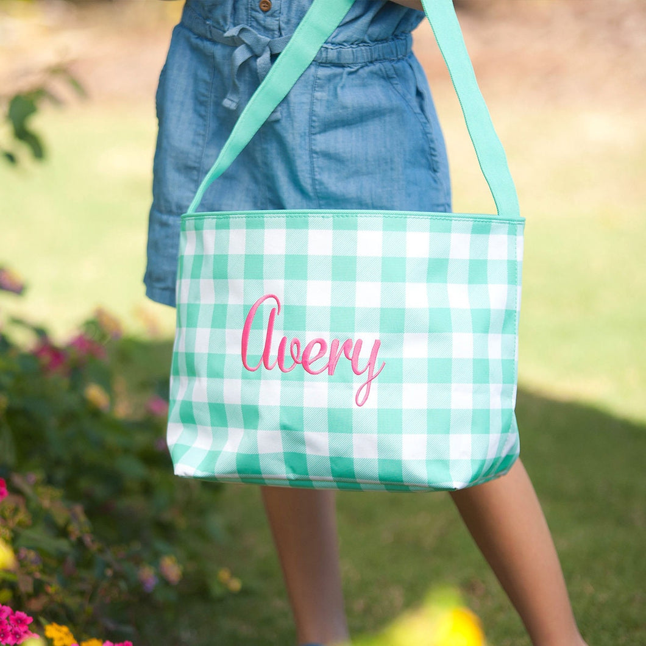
Prompt: Can u tell how long the dress pocket near <416, 100> is
In centimetres, please. Round it. Format: JSON
Response: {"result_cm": 10}

Prompt: What's the biggest dimension of the embroidered name? In centimetres, please. Round it. Format: JSON
Response: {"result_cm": 12}

